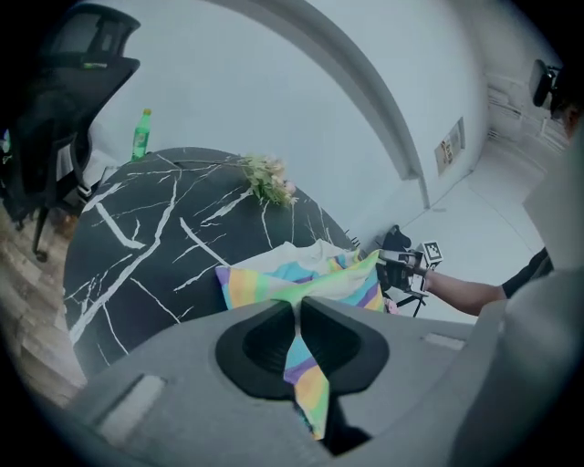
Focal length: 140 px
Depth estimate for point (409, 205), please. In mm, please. 1254
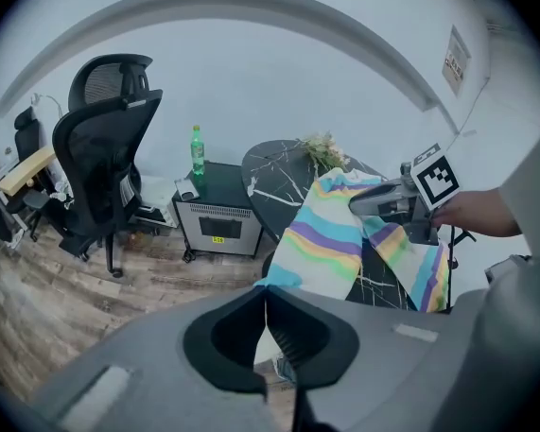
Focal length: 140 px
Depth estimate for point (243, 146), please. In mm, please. 896
